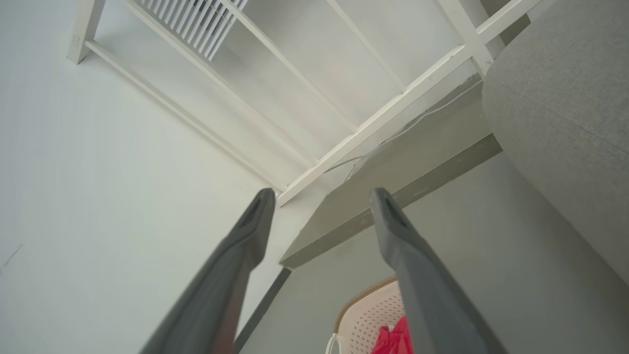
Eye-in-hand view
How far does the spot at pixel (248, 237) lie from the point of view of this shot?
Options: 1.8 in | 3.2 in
3.2 in
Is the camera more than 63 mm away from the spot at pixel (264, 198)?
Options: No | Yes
Yes
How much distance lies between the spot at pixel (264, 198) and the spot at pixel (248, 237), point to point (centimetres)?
2.1 cm.
